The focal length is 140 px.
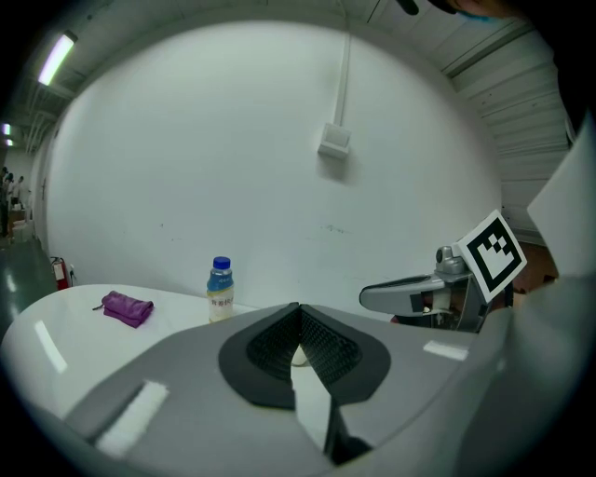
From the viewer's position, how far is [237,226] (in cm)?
42.2

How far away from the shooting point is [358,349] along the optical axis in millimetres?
52

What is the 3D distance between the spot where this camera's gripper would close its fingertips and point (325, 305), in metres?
0.428

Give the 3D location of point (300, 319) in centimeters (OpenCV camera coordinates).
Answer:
(0.2, 6.3, 9.8)

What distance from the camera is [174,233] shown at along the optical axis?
1.326 feet

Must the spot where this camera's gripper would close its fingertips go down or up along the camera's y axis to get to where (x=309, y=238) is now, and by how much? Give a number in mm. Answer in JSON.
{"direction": "up", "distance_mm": 46}

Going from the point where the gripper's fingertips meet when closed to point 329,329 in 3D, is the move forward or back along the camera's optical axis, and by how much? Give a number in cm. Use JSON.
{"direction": "back", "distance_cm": 3.8}

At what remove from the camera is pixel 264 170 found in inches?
16.13

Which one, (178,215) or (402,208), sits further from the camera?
(402,208)

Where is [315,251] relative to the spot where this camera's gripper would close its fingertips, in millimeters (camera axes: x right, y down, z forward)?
(49, -7, 343)

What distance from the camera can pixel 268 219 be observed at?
0.428 meters

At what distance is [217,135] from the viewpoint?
0.379 meters

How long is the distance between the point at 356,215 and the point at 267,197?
0.975 feet

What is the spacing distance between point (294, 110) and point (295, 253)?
49.6 cm

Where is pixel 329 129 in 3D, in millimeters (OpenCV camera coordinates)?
(96, -328, 365)

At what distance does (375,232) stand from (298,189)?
0.311 m

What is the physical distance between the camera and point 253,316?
3.33 inches

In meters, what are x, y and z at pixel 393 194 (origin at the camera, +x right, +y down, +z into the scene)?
(0.362, -0.161, 0.461)

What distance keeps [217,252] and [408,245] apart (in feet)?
2.372

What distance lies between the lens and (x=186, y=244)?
0.412 metres

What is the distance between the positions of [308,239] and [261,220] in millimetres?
162

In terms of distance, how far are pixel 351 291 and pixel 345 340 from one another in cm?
48.1

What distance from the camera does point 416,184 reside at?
0.468 metres

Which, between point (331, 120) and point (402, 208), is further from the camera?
point (402, 208)
